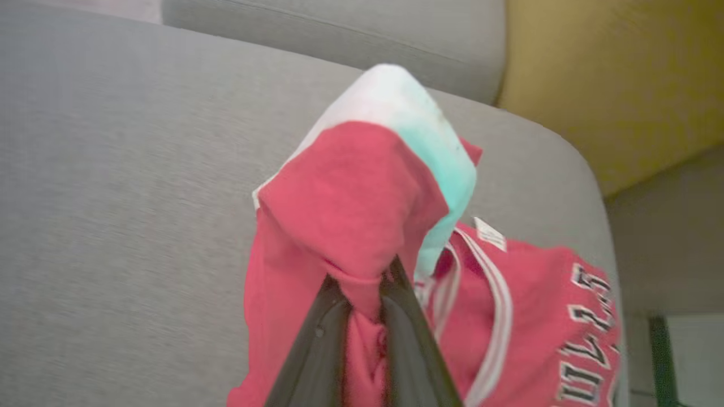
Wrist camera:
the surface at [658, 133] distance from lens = 354 millimetres
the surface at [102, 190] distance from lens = 220 millimetres
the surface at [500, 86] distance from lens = 442 millimetres
